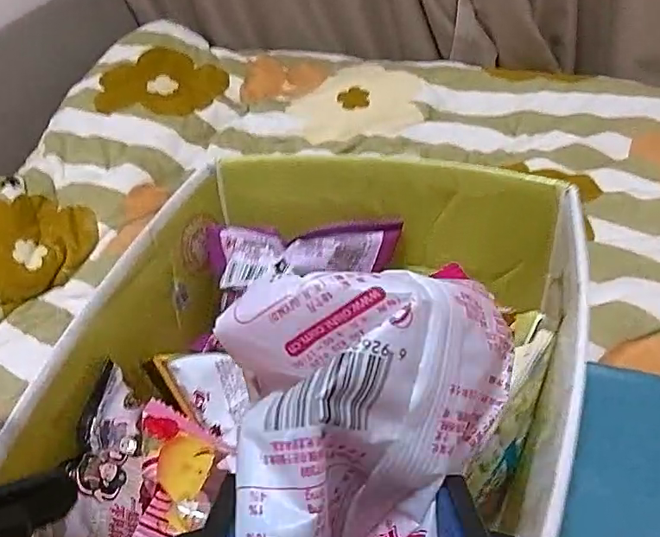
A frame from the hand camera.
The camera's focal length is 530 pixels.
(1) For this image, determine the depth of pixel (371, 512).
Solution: Depth: 10.6 cm.
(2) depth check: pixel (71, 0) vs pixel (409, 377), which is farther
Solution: Pixel (71, 0), it's more distant.
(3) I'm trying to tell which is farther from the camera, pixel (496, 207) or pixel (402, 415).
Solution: The more distant is pixel (496, 207).
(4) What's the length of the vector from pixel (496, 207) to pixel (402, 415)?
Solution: I'd say 24.2 cm.
